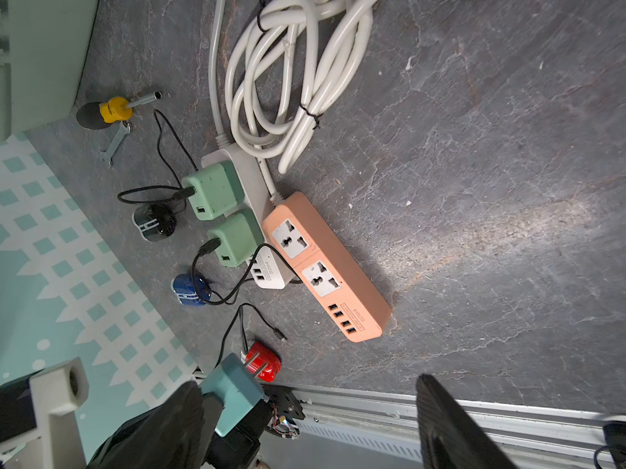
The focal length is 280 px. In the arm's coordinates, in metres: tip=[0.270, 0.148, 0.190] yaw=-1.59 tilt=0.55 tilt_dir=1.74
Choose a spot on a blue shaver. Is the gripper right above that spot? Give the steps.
Blue shaver: pixel (190, 290)
Where the gripper would land: (426, 200)
Offset right in the picture ~ -0.329 m
Offset up in the picture ~ -0.222 m
Picture right, in the arm's axes = (cos(yaw), sin(yaw)) = (cos(-1.59), sin(-1.59)) = (-0.019, -1.000)
Picture up, in the arm's axes = (-sin(yaw), cos(yaw)) = (1.000, -0.019)
Move = offset right * picture right + offset up * picture up = -0.329 * (-0.019, -1.000) + (-0.222) * (1.000, -0.019) = (-0.216, 0.333) m
Goal = tip + move = (0.270, 0.148) + (-0.216, 0.333) = (0.054, 0.481) m
Distance to move = sqrt((-0.216)**2 + 0.333**2) = 0.397 m
Lined up (within 0.02 m)? 0.397 >= 0.02, so no
